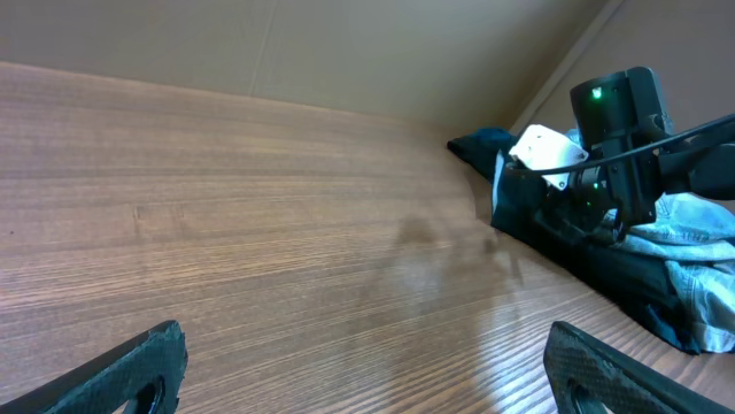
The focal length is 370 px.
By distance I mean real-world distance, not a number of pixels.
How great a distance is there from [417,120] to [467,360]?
24.19 inches

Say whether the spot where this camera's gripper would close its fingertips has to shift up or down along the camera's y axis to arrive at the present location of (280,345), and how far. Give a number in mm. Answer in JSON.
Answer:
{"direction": "down", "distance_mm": 71}

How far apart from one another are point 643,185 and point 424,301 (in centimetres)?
22.8

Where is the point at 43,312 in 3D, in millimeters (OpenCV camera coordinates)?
(-210, 67, 237)

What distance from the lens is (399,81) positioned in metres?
0.753

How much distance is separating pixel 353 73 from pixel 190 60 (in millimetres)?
277

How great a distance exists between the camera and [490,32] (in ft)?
2.572

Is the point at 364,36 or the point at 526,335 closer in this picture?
the point at 526,335

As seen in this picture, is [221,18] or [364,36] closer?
[221,18]

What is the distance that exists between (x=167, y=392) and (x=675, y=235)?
673 millimetres

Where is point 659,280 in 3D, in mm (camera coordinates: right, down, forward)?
(413, 102, 525)

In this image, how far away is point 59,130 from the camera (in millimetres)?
378

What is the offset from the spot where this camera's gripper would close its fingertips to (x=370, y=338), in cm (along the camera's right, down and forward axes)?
(0.2, 7.8, 22.4)

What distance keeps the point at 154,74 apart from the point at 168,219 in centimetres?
29.8

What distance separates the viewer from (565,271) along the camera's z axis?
21.67 inches

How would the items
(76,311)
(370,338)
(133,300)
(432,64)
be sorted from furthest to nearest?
1. (432,64)
2. (370,338)
3. (133,300)
4. (76,311)

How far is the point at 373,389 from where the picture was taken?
284mm

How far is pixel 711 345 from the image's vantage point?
1.645ft

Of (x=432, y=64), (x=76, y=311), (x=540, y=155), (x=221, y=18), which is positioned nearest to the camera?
(x=76, y=311)

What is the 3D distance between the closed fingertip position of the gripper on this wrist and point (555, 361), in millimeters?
47

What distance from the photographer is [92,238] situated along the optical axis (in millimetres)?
294

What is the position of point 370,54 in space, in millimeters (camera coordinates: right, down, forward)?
(1, -280, 679)

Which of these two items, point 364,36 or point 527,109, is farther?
point 527,109

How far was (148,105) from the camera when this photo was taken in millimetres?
480

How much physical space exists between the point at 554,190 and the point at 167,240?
0.422 meters

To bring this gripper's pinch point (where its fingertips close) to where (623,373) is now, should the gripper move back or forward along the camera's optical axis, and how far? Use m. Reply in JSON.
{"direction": "back", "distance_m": 0.028}

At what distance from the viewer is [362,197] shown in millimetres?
501
